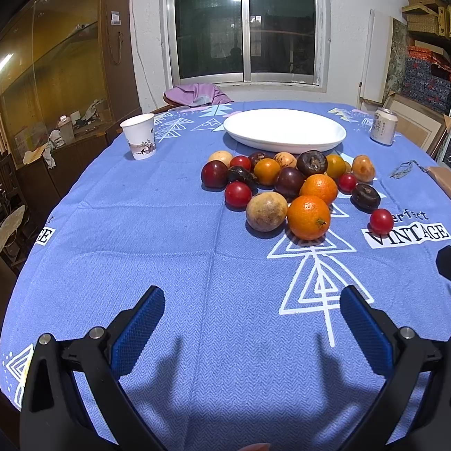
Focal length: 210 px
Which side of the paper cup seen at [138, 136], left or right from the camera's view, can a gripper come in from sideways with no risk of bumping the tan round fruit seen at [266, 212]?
Left.

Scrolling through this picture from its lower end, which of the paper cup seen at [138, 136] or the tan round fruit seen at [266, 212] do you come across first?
The tan round fruit.

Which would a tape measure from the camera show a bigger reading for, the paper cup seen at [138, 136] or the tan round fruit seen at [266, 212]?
The paper cup.

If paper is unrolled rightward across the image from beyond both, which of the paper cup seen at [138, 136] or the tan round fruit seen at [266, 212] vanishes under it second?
The tan round fruit.

